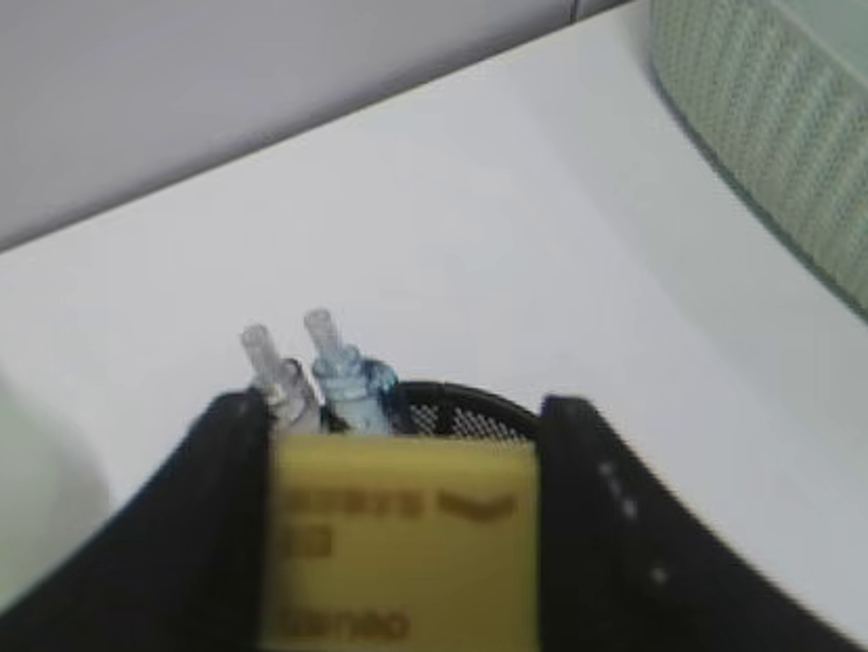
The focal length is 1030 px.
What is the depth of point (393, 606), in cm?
10.9
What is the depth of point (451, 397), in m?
0.224
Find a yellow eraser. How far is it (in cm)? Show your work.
Location: (403, 537)
Opposite edges: (268, 541), (536, 553)
Span in pixels = √((536 - 268)² + (553 - 541)²) = 268 px
Real span ≈ 2.8 cm
Distance = focal length · real span / span in pixels = 1030 · 2.8 / 268 = 10.8 cm
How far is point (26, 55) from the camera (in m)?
0.304
